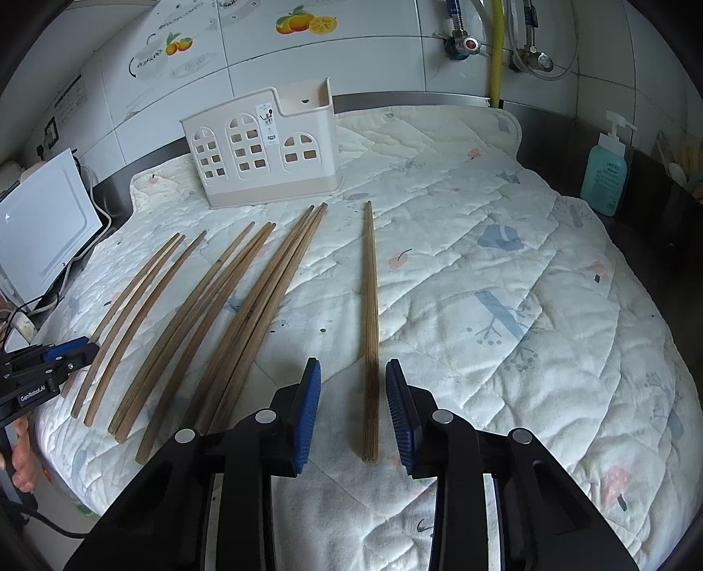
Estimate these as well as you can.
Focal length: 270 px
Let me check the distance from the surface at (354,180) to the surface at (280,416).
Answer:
0.317 m.
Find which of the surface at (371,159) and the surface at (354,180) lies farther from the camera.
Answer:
The surface at (371,159).
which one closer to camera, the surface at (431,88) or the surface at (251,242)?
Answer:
The surface at (251,242).
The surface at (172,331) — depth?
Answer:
0.172 m.
